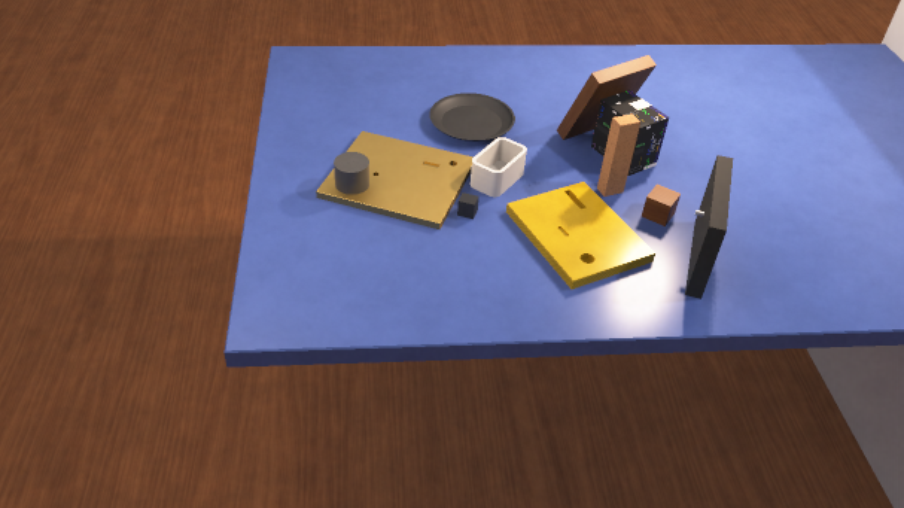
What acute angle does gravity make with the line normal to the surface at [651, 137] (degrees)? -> 90
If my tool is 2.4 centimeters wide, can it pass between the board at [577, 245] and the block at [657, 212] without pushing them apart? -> yes
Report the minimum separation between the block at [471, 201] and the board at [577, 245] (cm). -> 4.0
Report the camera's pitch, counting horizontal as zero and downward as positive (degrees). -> 43
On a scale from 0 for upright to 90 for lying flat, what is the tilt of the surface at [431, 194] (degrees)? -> 90
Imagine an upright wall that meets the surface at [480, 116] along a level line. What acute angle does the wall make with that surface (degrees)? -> 90
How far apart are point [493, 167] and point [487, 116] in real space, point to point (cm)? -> 14.0
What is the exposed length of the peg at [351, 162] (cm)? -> 3.9
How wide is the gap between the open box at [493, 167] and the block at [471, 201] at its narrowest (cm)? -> 3.9
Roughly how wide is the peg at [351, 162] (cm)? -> 5.0
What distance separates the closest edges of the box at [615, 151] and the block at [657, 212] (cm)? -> 4.4
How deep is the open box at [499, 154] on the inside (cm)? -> 3.9
